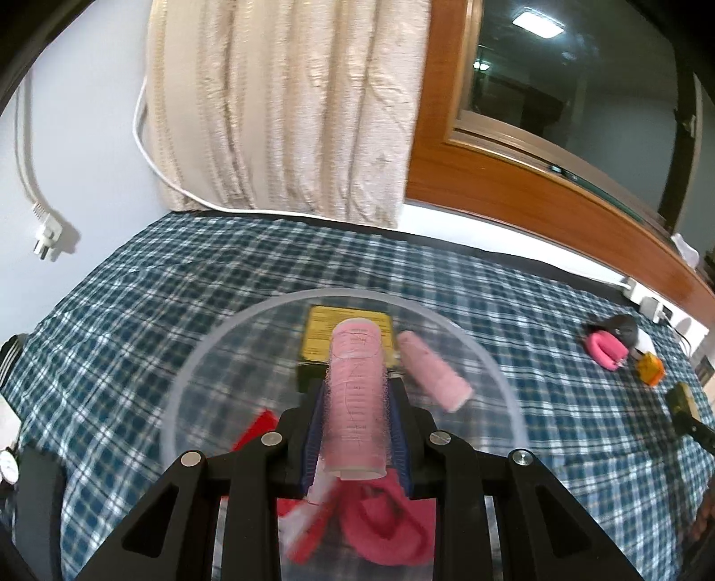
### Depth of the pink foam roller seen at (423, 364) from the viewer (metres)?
0.192 metres

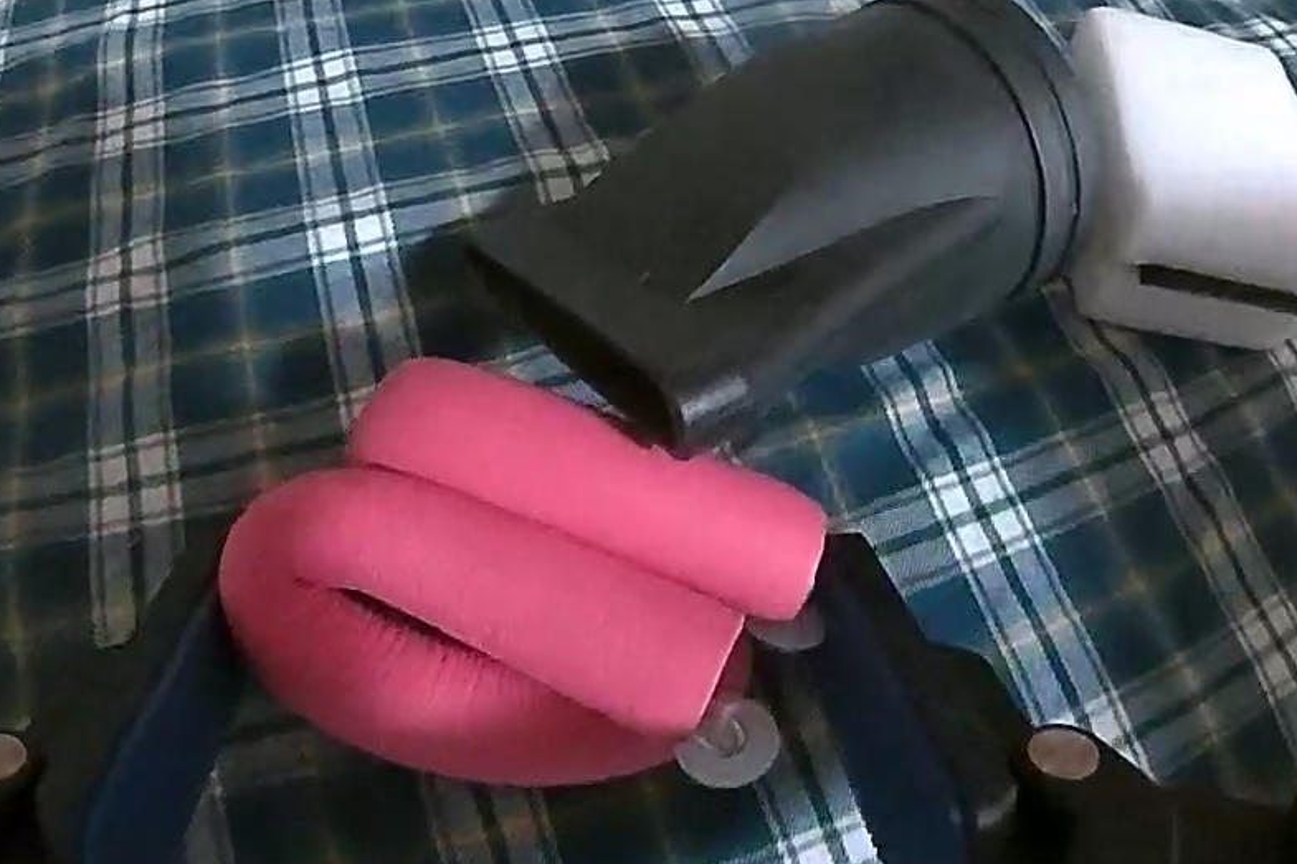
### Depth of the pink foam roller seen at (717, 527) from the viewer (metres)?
0.098 metres

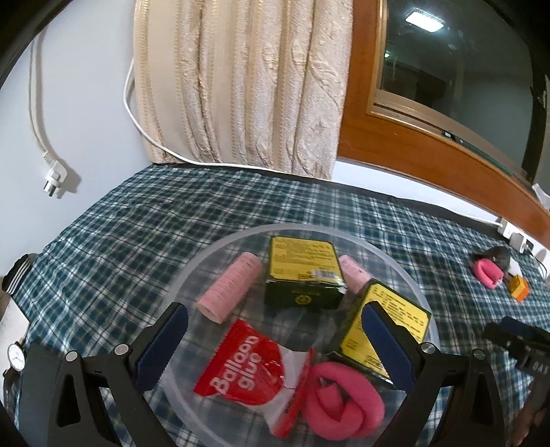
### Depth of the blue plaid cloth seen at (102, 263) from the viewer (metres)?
0.192 metres

